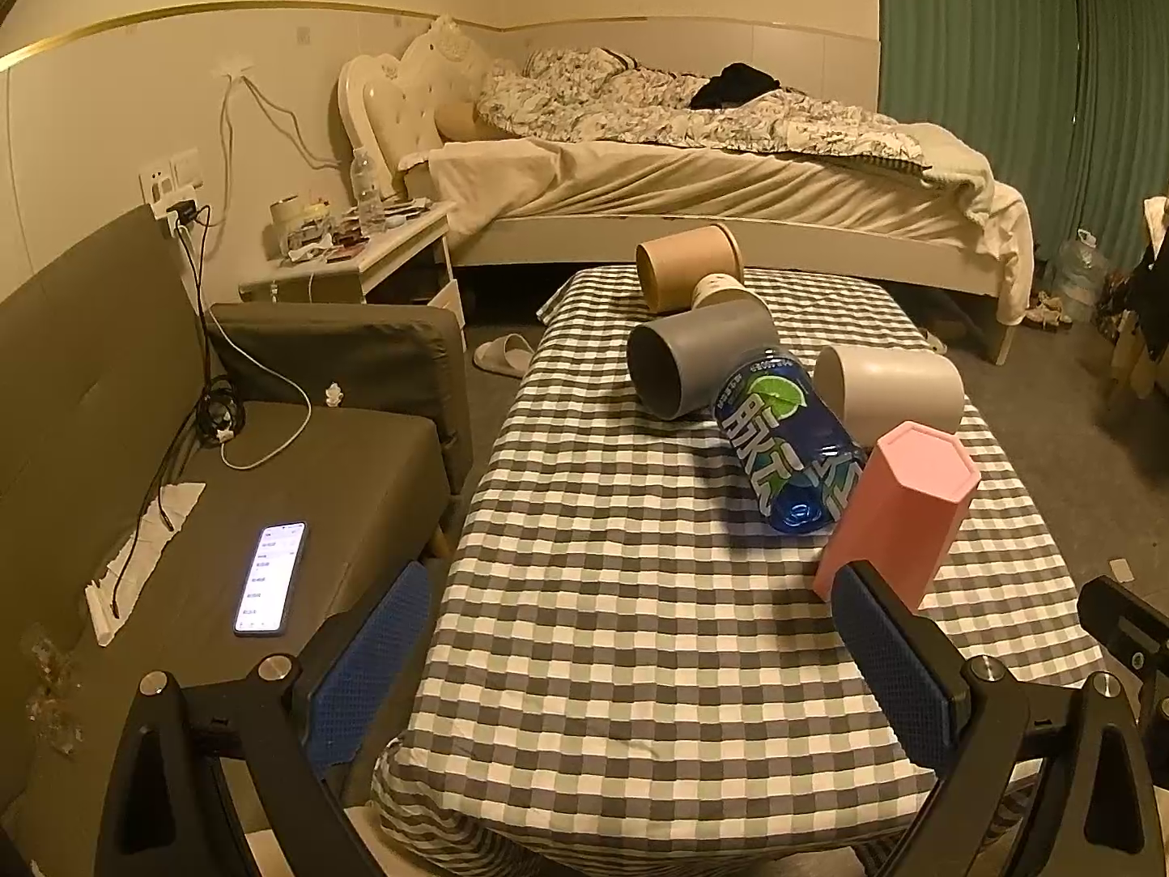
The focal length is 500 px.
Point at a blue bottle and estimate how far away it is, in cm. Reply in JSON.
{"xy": [802, 466], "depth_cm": 24.2}
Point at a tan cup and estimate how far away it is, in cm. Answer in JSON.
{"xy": [672, 264], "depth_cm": 45.4}
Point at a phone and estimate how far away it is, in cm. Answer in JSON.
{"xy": [263, 608], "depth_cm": 42.1}
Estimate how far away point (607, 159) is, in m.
1.203
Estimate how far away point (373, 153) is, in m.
1.150
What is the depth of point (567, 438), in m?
0.346
